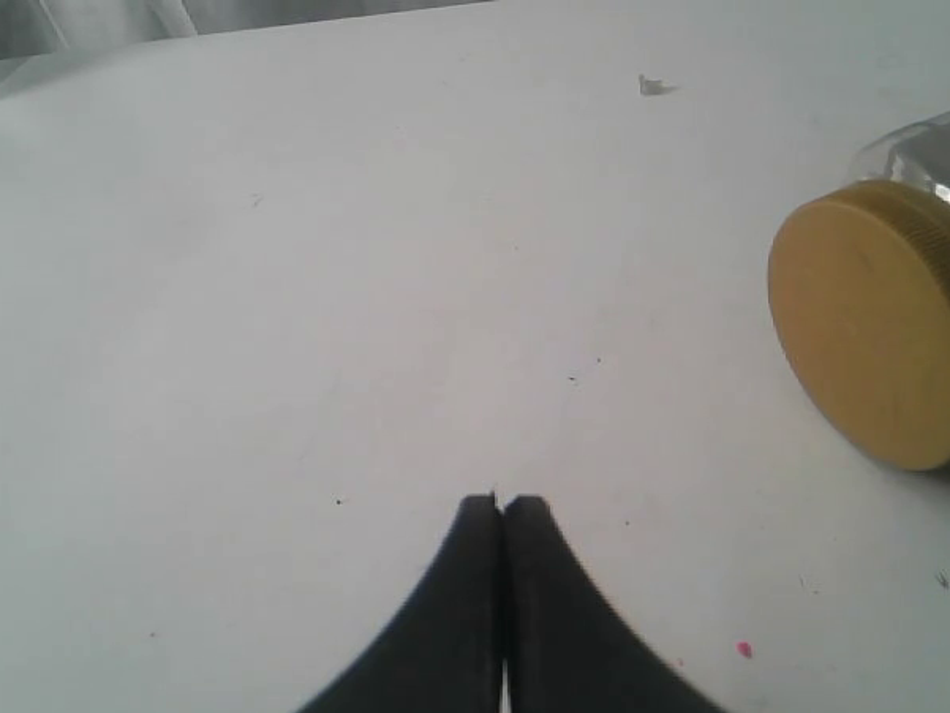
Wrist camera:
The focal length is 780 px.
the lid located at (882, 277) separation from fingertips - 6.3 in
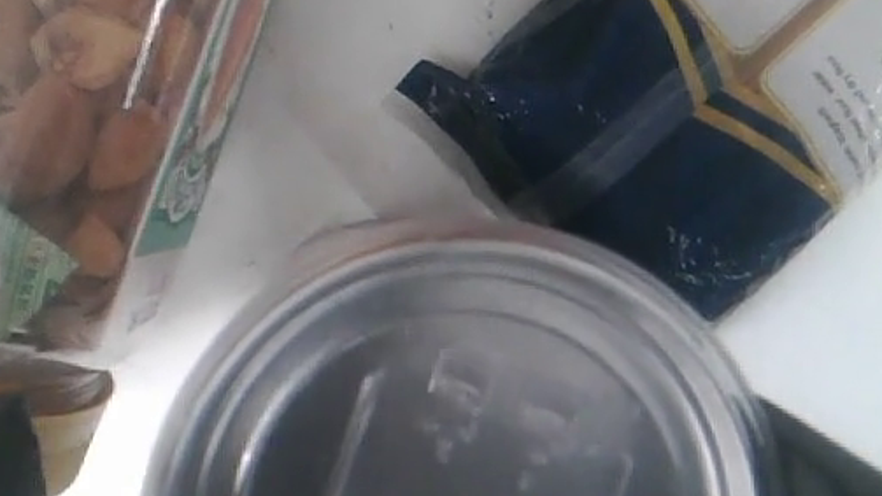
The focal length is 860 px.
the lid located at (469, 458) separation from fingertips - 0.8 in
